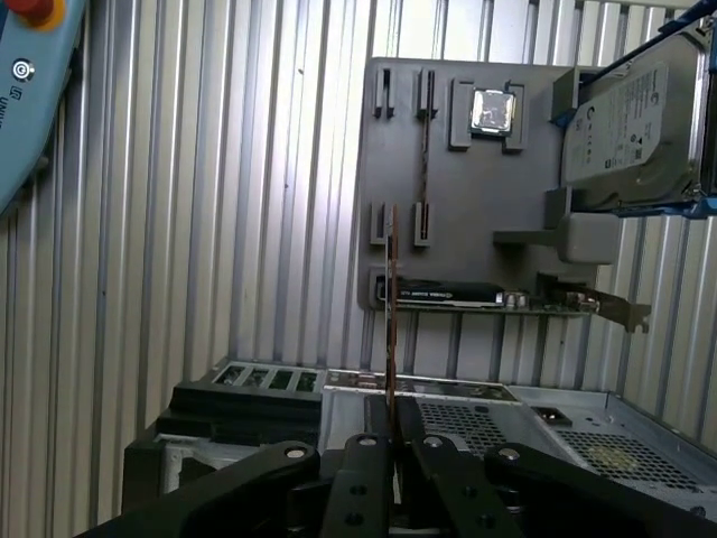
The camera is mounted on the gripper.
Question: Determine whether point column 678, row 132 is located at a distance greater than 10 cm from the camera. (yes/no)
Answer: yes

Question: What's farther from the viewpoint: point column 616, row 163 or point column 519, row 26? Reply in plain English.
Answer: From the camera's viewpoint, the farther of point column 616, row 163 and point column 519, row 26 is point column 519, row 26.

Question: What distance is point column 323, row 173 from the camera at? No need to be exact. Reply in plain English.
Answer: From the lens, point column 323, row 173 is about 38 cm away.

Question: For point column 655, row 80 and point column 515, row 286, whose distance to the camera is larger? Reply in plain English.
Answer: Given point column 655, row 80 and point column 515, row 286, the farther one from the lens is point column 515, row 286.

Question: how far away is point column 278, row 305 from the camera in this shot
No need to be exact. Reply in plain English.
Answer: The image puts point column 278, row 305 at a depth of 39 cm.

